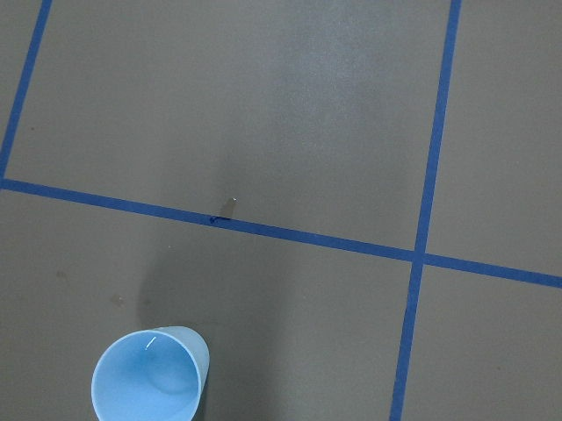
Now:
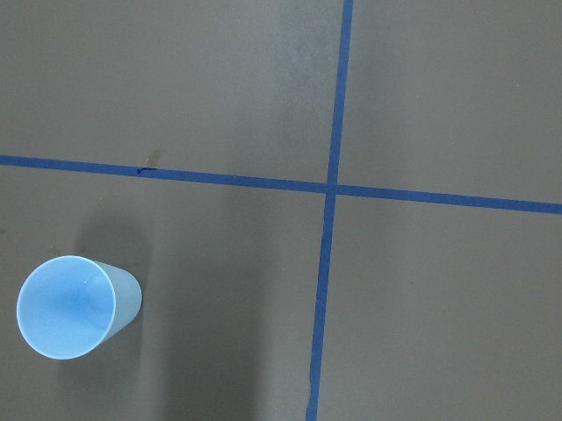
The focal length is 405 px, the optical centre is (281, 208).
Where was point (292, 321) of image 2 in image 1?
[368, 399]
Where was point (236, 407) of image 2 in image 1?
out of view
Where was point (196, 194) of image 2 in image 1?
[271, 250]
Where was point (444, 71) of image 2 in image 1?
[549, 137]
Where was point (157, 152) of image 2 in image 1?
[232, 201]
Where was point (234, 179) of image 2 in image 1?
[314, 238]
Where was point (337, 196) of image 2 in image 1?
[425, 267]
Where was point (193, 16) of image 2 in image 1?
[279, 54]
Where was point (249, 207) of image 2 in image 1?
[329, 270]
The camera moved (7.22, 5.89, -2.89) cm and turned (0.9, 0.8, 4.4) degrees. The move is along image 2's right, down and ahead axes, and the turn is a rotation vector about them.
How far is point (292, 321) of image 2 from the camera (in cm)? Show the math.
Same point in image 1: (368, 399)
Lens distortion: small
With the camera's turn undone = (368, 399) rotated by (-0.9, -0.8, -4.4) degrees = (377, 399)
Shift in x = 377 - 292 = 85 px
Pixels from centre = 377 - 281 = 96 px
Depth = (focal length · move right - pixels from centre · move ahead) / shift = (405 · 7.22 - 96 · (-2.89)) / 85 = (2924.1 - (-277.44)) / 85 = 3201.54 / 85 = 37.7 cm
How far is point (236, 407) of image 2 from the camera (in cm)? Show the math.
Same point in image 1: out of view, so can't triangulate
Depth ≈ 36.8 cm
